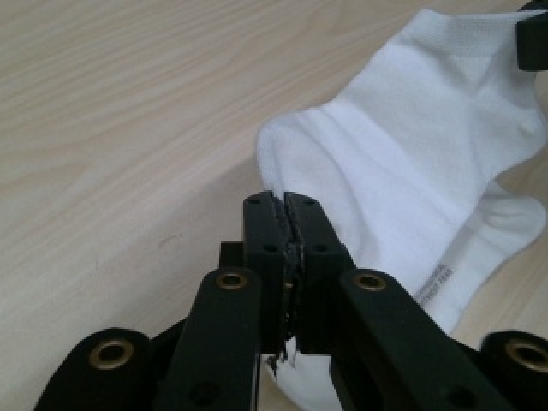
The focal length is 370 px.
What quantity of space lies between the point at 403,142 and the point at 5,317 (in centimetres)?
18.3

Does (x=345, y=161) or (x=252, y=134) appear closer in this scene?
(x=345, y=161)

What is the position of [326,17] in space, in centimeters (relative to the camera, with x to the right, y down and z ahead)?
(4.0, -14.4, 28.8)

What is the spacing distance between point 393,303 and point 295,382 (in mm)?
80

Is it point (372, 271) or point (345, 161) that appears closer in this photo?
point (372, 271)

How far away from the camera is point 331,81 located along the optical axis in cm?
25.0

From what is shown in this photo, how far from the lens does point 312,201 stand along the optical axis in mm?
102

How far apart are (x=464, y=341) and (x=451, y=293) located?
0.02 meters

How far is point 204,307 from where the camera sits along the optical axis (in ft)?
0.21

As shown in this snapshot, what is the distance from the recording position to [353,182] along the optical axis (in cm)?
15.4

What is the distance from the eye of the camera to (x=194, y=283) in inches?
6.40

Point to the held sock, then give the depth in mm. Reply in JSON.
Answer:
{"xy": [432, 146], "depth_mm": 173}

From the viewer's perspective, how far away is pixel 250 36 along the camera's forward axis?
0.849ft

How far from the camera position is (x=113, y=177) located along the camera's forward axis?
18.1cm

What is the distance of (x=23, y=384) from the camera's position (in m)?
0.13

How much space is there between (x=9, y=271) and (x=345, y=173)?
0.15 metres

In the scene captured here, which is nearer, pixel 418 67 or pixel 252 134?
pixel 418 67

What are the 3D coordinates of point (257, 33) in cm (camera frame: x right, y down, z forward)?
(-1.2, -12.2, 26.2)
